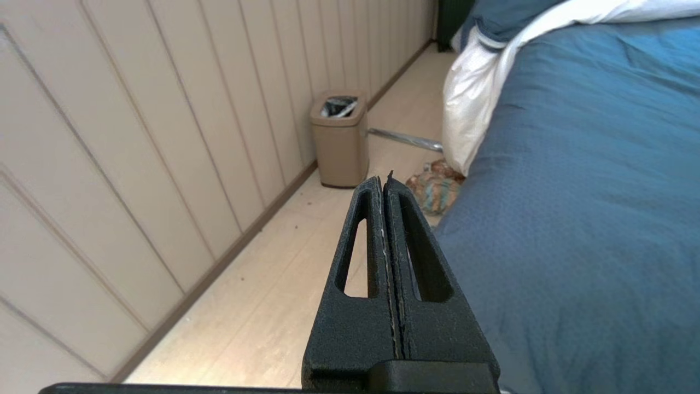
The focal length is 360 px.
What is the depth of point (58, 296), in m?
0.702
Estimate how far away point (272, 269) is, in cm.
102.7
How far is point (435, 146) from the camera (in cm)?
139.1
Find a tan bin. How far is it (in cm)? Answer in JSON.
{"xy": [340, 139], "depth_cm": 113.5}
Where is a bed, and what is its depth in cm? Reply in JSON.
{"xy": [574, 219], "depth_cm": 37.8}
